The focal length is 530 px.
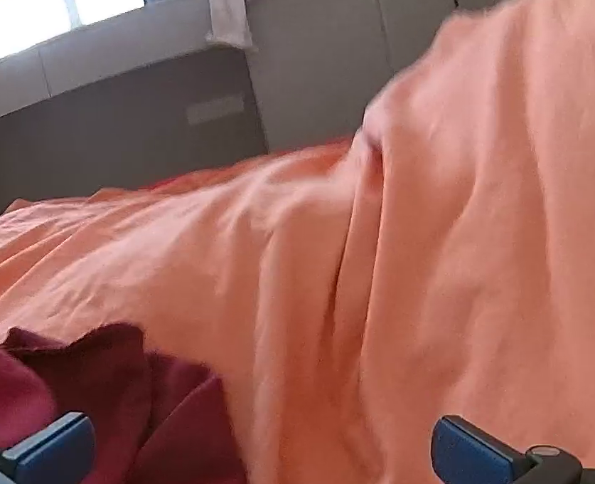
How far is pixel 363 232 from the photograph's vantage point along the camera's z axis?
13.61 inches

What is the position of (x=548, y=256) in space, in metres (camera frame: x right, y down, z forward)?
(0.139, 0.005, 0.269)

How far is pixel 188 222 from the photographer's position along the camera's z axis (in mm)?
403

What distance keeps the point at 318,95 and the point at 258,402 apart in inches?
62.94

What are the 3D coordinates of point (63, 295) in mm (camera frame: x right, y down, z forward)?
(-187, 40, 392)

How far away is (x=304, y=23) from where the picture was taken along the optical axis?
1.650 metres

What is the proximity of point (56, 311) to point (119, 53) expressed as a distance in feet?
4.903

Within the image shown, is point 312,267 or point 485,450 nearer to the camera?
point 485,450

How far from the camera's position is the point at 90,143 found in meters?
2.224

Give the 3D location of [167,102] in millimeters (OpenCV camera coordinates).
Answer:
(-558, -619, 2209)

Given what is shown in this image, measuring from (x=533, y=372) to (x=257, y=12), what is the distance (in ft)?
5.391

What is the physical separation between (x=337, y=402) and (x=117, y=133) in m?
2.206

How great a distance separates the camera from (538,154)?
0.342 m

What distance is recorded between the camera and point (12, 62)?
1.588 metres

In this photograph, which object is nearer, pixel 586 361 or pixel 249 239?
pixel 586 361

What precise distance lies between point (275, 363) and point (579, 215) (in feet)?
0.629

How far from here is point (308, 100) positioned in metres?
1.746

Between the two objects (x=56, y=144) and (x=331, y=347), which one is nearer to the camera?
(x=331, y=347)

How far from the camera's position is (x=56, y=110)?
2.141 metres

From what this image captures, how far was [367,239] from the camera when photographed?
13.37 inches

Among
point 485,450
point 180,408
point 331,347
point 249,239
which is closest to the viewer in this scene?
point 485,450

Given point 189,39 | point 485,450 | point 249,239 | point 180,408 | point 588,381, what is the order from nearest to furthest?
point 485,450 → point 588,381 → point 180,408 → point 249,239 → point 189,39

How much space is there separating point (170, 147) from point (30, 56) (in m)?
0.812
